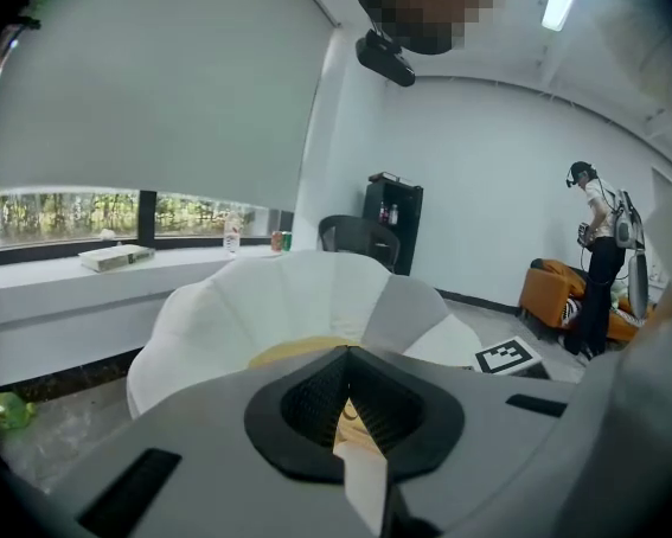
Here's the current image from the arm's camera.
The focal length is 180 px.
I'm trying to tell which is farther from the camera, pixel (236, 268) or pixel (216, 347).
pixel (236, 268)
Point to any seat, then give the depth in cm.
(277, 296), 63cm
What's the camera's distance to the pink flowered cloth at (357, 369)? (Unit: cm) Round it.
I can't tell, because I don't see any pink flowered cloth.
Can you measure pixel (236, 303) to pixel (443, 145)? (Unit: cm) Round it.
234cm
